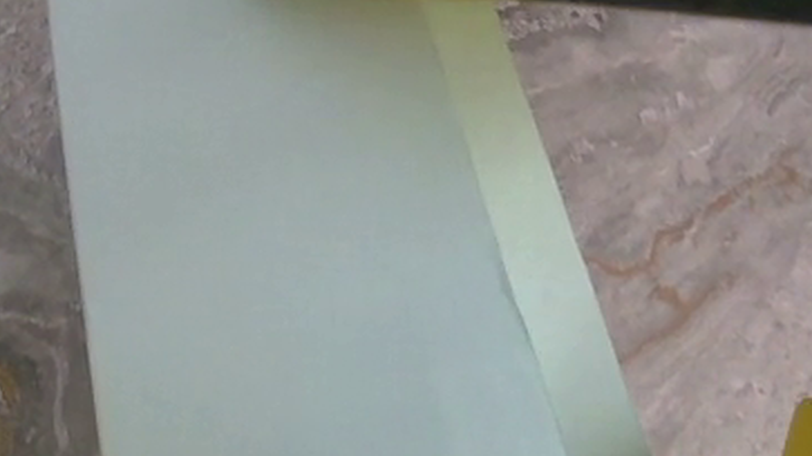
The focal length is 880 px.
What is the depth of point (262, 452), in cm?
7.4
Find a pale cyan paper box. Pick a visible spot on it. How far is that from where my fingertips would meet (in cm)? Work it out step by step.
Where the fingertips would meet: pixel (379, 449), depth ≈ 9.3 cm
Pale cyan paper box: pixel (367, 421), depth ≈ 7.2 cm
Ahead = object depth − fingertip depth = 7.2 − 9.3 = -2.1 cm
Right of the fingertips ≈ -0.1 cm
Down from the fingertips ≈ -1.0 cm
Straight-line distance = √(ahead² + right² + down²) = √((-2.1)² + (-0.1)² + (-1.0)²) = 2.3 cm
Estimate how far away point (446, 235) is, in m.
0.075
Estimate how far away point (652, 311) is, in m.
0.204
